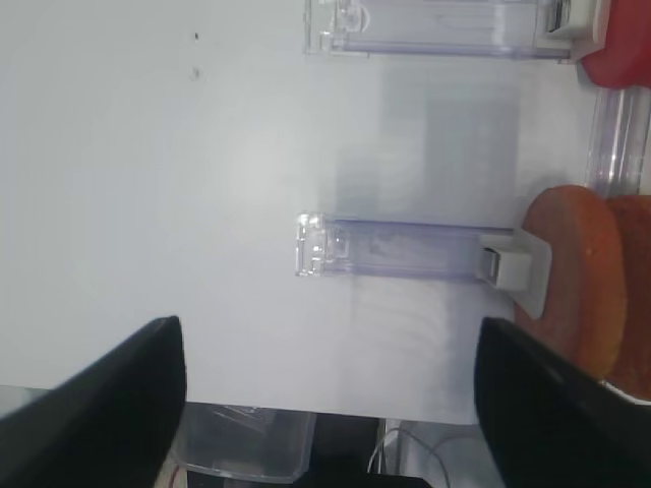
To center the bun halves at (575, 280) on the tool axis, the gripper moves 10.4 centimeters to the right and 2.9 centimeters down.
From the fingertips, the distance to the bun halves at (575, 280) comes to 13.6 centimeters.
